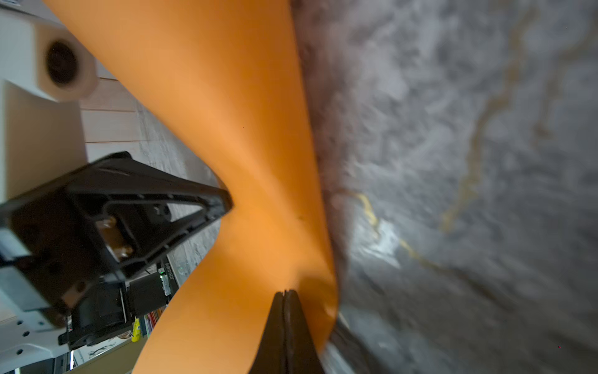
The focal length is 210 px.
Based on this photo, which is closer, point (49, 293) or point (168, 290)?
point (49, 293)

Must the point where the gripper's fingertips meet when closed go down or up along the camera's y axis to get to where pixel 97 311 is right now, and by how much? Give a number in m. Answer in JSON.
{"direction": "down", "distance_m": 0.127}

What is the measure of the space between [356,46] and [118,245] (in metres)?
0.144

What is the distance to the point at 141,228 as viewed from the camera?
0.124m

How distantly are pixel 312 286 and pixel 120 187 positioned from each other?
0.347 ft

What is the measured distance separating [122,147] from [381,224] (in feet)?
2.136

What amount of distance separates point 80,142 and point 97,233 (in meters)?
0.056

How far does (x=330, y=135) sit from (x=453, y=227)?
41mm

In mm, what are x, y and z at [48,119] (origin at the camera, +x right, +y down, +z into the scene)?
(-126, -32, 110)

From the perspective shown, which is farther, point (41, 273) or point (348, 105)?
point (41, 273)

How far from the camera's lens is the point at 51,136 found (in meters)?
0.111

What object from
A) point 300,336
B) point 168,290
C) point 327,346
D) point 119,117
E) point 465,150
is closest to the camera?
point 465,150

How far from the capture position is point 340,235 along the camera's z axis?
0.075 meters

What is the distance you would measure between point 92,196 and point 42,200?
1.7 centimetres

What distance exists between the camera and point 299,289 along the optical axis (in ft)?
0.294

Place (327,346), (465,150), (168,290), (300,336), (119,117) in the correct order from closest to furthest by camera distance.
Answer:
(465,150), (300,336), (327,346), (168,290), (119,117)

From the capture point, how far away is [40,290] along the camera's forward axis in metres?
0.096

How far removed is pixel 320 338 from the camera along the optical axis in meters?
0.085

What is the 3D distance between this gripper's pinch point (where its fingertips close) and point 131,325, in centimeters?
38.2

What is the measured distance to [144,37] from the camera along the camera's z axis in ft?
0.209

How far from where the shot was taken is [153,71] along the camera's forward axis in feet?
0.234

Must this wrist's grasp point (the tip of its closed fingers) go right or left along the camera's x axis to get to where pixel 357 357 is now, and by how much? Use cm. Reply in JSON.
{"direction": "right", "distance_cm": 2.6}

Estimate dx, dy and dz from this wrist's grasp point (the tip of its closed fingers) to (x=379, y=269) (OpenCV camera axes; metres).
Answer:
(0.028, -0.026, -0.030)

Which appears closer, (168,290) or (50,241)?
(50,241)

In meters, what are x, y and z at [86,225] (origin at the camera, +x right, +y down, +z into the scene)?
(-0.107, 0.020, 0.111)

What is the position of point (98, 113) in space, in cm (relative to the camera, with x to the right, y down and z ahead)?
(-43.4, -15.1, 47.9)

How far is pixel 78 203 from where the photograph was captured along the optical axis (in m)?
0.104
